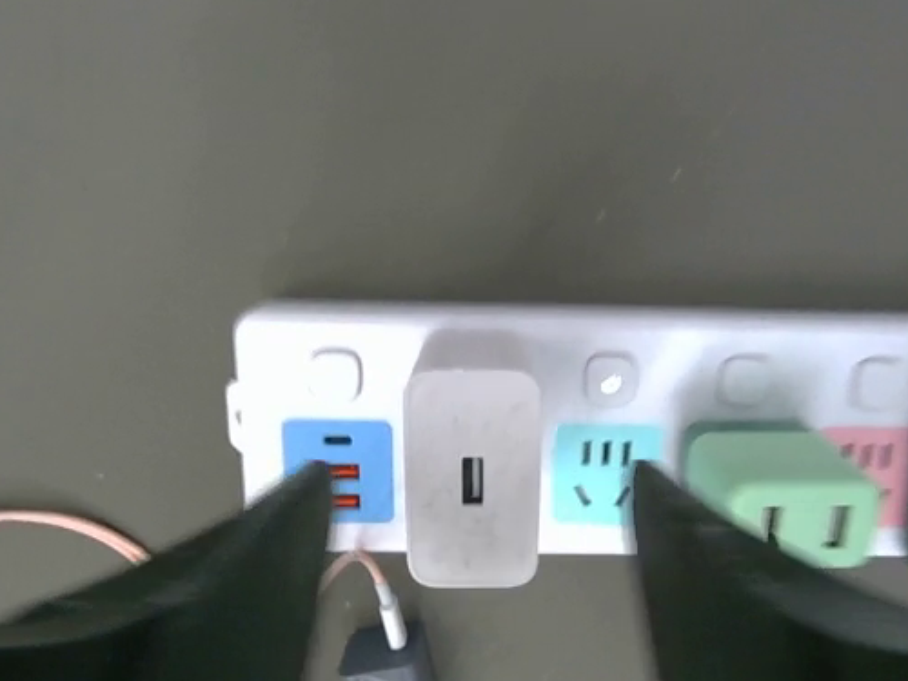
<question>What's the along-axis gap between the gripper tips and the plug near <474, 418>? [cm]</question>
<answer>1.7 centimetres forward.</answer>
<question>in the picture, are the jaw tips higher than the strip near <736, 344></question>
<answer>No.</answer>
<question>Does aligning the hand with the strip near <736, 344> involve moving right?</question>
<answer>Yes.</answer>
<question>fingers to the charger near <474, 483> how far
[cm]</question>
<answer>The gap is 1.8 centimetres.</answer>
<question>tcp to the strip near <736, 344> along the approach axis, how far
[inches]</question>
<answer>Approx. 2.6 inches.</answer>
